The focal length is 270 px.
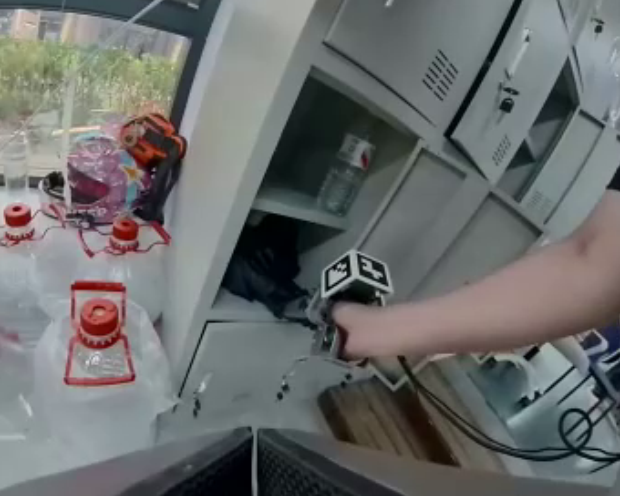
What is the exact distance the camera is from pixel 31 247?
0.440 meters

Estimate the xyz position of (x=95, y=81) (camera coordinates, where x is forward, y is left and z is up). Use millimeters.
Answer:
(688, 657, 587)

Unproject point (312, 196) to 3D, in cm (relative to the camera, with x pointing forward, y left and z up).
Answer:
(64.8, -0.7, 12.0)

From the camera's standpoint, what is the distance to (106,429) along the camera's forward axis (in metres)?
0.364

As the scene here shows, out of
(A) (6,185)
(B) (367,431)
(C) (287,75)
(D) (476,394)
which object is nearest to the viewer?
(C) (287,75)

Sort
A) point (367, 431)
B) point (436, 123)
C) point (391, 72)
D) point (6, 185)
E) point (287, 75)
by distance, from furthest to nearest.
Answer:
point (367, 431) → point (6, 185) → point (436, 123) → point (391, 72) → point (287, 75)

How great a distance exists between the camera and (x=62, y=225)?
1.694 ft

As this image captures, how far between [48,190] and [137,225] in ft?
1.193

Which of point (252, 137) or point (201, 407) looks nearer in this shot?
point (252, 137)

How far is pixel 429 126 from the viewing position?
18.77 inches

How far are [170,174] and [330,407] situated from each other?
3.337ft

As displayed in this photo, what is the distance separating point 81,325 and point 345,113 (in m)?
0.659

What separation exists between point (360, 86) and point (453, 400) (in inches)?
58.37

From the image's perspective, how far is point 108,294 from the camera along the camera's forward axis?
1.437ft

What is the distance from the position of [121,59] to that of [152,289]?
765 mm

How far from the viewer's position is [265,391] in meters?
0.771

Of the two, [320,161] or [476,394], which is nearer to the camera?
[320,161]

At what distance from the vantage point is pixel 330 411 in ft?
3.215

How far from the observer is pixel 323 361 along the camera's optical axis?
833 mm

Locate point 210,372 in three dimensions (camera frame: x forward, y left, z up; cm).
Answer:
(59.0, 23.7, -30.2)

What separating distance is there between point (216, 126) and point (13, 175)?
2.375ft

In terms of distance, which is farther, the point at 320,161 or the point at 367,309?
the point at 320,161

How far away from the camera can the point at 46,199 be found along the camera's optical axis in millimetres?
587
